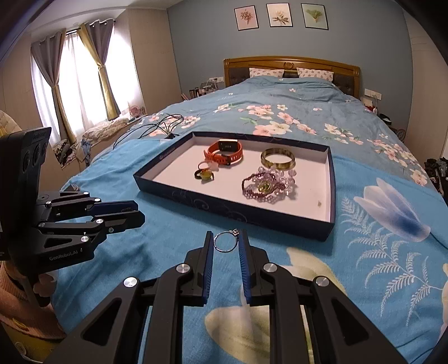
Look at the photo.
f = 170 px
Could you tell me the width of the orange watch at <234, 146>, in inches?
The orange watch at <234, 146>: about 2.9 inches.
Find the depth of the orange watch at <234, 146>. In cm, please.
About 32.4 centimetres.
